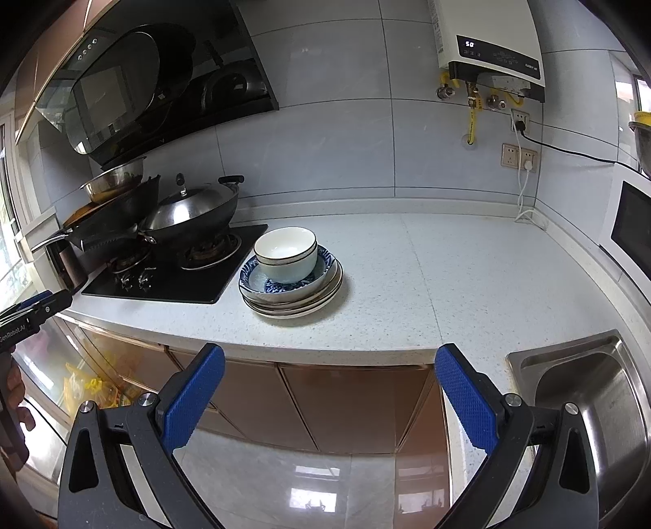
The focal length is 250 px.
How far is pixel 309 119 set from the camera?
644 mm

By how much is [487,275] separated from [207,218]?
643 millimetres

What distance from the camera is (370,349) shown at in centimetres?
35.2

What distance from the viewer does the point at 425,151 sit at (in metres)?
0.656

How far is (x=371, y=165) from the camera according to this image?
0.708 metres

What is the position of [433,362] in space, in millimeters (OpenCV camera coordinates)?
(170, 140, 352)

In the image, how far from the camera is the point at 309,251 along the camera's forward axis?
1.329 feet

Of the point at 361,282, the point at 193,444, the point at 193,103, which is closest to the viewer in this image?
the point at 361,282

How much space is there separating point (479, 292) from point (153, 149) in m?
1.140

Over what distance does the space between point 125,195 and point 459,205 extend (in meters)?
1.030

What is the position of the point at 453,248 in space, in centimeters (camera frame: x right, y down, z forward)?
(31.9, -6.4, 56.5)

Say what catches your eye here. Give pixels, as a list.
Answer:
- sink [586,391]

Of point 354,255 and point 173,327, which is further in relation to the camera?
point 354,255

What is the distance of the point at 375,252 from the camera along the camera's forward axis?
1.901 ft

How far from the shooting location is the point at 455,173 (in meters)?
0.675

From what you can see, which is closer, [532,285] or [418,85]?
[532,285]

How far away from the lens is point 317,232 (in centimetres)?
69.6

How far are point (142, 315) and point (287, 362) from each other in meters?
0.370
